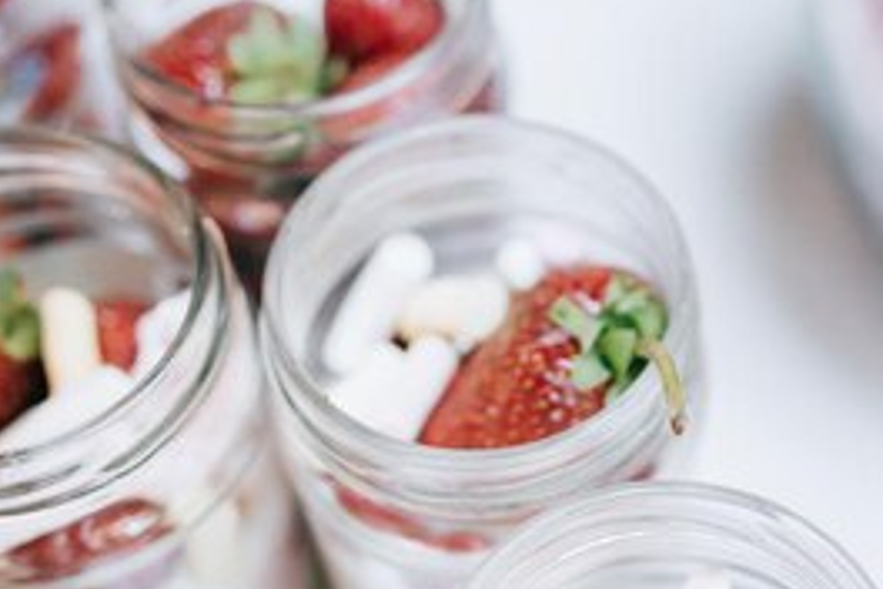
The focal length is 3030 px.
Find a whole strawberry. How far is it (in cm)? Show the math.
Location: (556, 363)
Opposite edges: (423, 440), (660, 302)
Span in pixels = √((660 − 423)² + (440 − 302)²) = 274 px
Real span ≈ 4.3 cm
Distance = focal length × real span / span in pixels = 3030 × 4.3 / 274 = 47.6 cm
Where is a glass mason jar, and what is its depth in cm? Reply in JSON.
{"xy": [98, 496], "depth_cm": 46.5}
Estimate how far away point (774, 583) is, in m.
0.465
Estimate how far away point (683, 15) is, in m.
0.573
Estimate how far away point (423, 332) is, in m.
0.493
